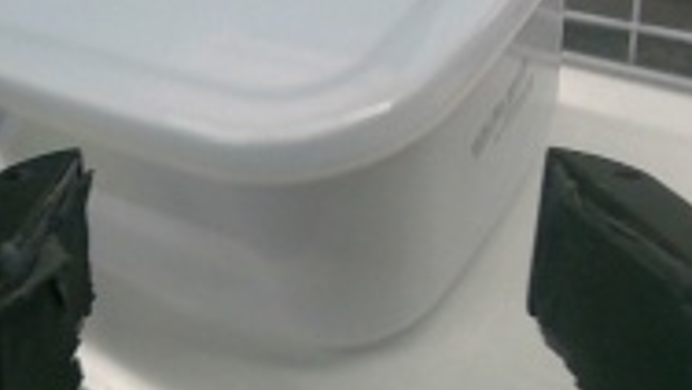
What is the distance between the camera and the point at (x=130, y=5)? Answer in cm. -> 15.9 cm
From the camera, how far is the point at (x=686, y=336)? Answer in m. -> 0.075 m
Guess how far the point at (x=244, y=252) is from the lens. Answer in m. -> 0.148 m
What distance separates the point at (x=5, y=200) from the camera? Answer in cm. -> 8.6 cm
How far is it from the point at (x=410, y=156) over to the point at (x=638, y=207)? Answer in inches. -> 2.0 in
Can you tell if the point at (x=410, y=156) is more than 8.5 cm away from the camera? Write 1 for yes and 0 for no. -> 1
